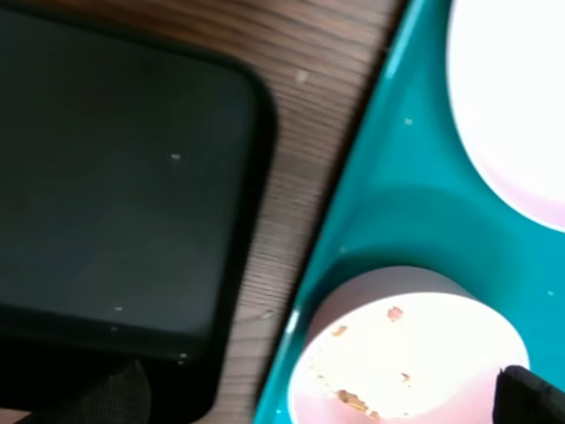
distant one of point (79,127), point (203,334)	point (203,334)
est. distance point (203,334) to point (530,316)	7.6 in
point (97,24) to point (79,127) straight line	1.8 in
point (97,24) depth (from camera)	7.7 in
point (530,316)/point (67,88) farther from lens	point (530,316)
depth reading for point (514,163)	8.3 in
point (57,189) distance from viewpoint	8.8 in
